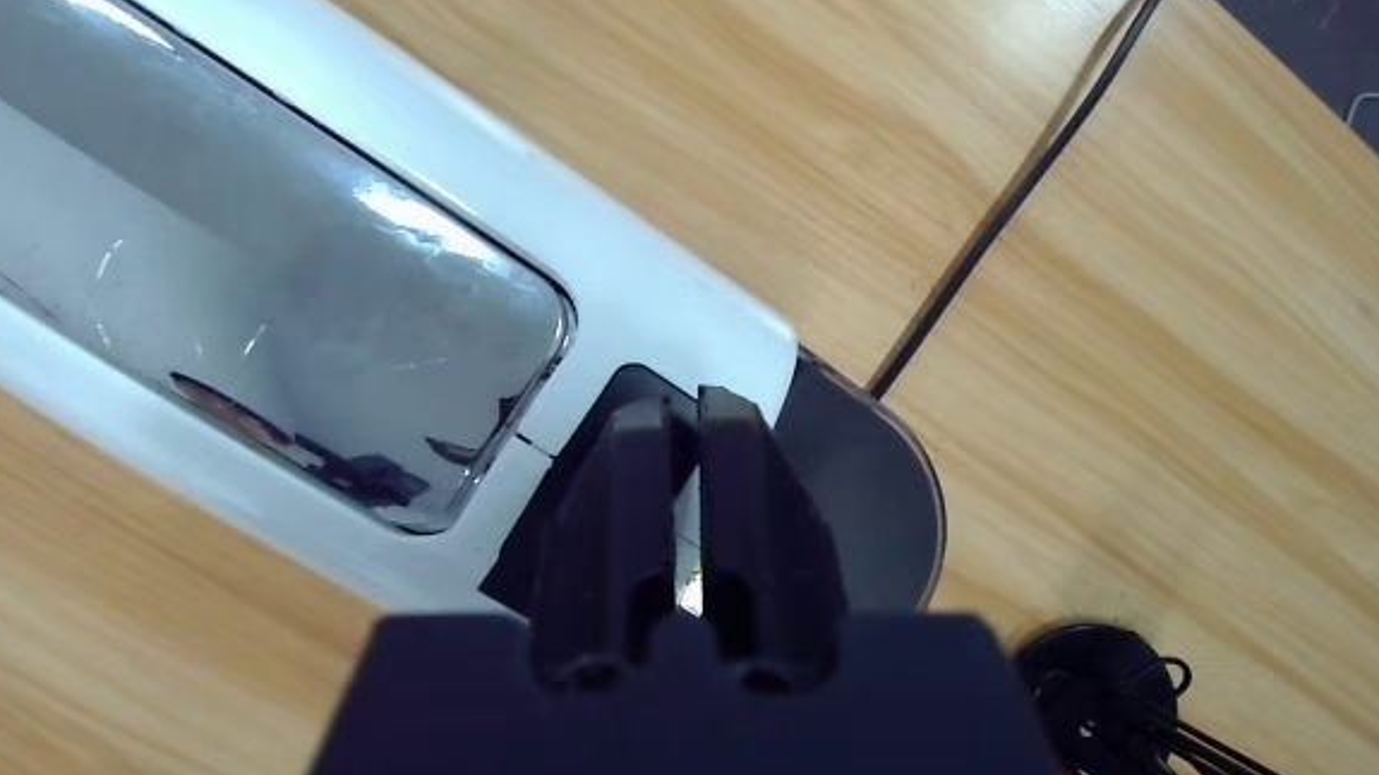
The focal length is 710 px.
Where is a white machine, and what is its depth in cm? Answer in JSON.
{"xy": [224, 233], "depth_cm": 11.3}
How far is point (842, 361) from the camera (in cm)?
35.3
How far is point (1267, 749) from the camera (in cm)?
40.2
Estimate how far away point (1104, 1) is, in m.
0.358
